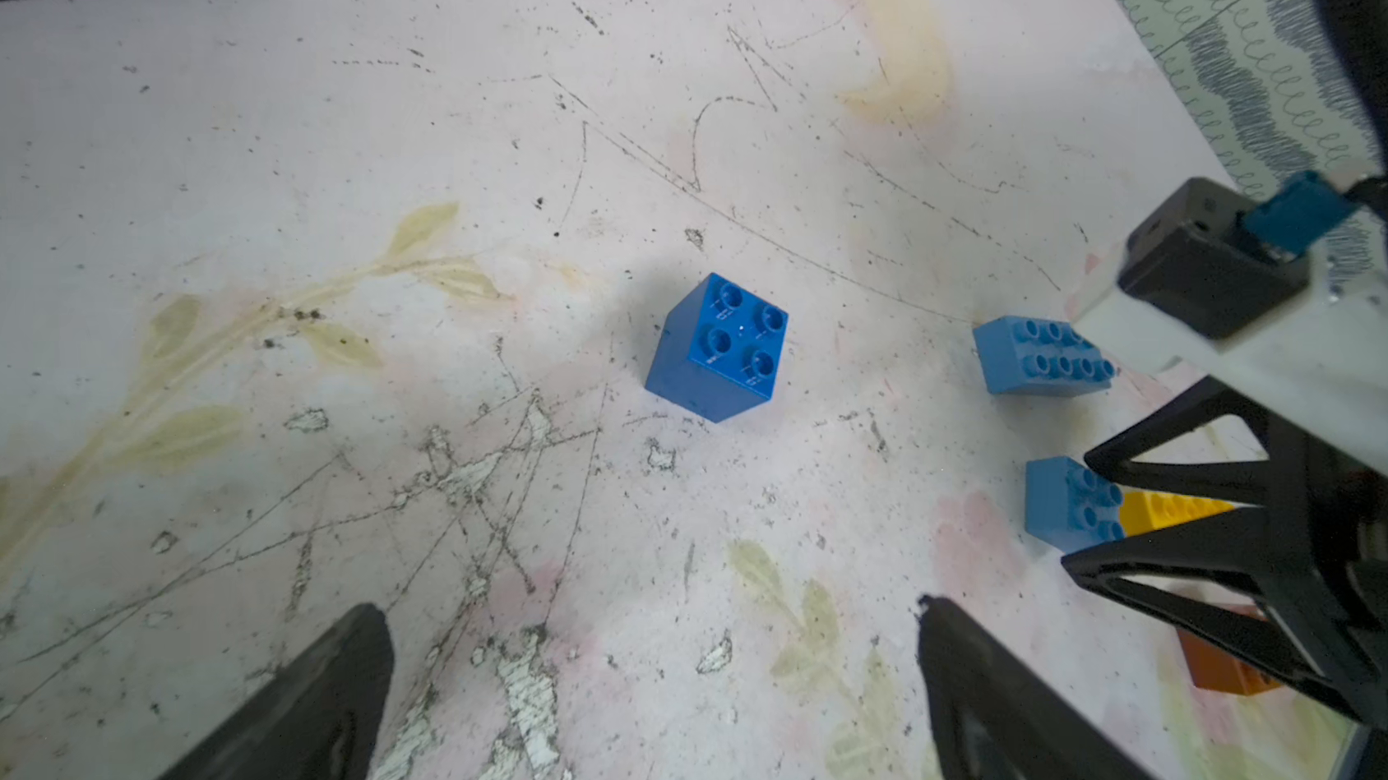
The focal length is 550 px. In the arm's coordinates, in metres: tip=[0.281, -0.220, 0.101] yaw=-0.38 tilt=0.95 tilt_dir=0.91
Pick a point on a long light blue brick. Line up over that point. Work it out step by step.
Long light blue brick: at (1040, 357)
Spot straight below the gripper: (554, 615)
Error right in the picture ≈ 0.217 m
Error up in the picture ≈ 0.099 m
Picture right, in the arm's axes = (cos(yaw), sin(yaw)) = (cos(-0.38), sin(-0.38)) = (0.929, -0.371)
Picture up, in the arm's axes = (-sin(yaw), cos(yaw)) = (0.371, 0.929)
Move = error right · picture right + error up · picture up = 0.217 · (0.929, -0.371) + 0.099 · (0.371, 0.929) = (0.238, 0.011) m
Goal = tip + move = (0.281, -0.220) + (0.238, 0.011) = (0.519, -0.209) m
Length of the move = √(0.238² + 0.011²) = 0.238 m
Lined up to begin with (within 0.02 m)? 0.238 ≥ 0.02, so no
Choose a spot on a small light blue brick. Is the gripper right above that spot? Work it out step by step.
Small light blue brick: at (1065, 505)
Spot straight below the gripper: (554, 615)
Error right in the picture ≈ 0.217 m
Error up in the picture ≈ 0.037 m
Picture right, in the arm's axes = (cos(yaw), sin(yaw)) = (cos(-0.38), sin(-0.38)) = (0.929, -0.371)
Picture up, in the arm's axes = (-sin(yaw), cos(yaw)) = (0.371, 0.929)
Move = error right · picture right + error up · picture up = 0.217 · (0.929, -0.371) + 0.037 · (0.371, 0.929) = (0.215, -0.046) m
Goal = tip + move = (0.281, -0.220) + (0.215, -0.046) = (0.496, -0.266) m
Length of the move = √(0.215² + (-0.046)²) = 0.220 m
Lined up (within 0.02 m)? 0.220 ≥ 0.02, so no
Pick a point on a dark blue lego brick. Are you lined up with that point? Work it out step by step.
Dark blue lego brick: at (719, 348)
Spot straight below the gripper: (554, 615)
Error right in the picture ≈ 0.039 m
Error up in the picture ≈ 0.072 m
Picture right, in the arm's axes = (cos(yaw), sin(yaw)) = (cos(-0.38), sin(-0.38)) = (0.929, -0.371)
Picture up, in the arm's axes = (-sin(yaw), cos(yaw)) = (0.371, 0.929)
Move = error right · picture right + error up · picture up = 0.039 · (0.929, -0.371) + 0.072 · (0.371, 0.929) = (0.063, 0.052) m
Goal = tip + move = (0.281, -0.220) + (0.063, 0.052) = (0.344, -0.168) m
Length of the move = √(0.063² + 0.052²) = 0.082 m
Lined up (within 0.02 m)? 0.082 ≥ 0.02, so no
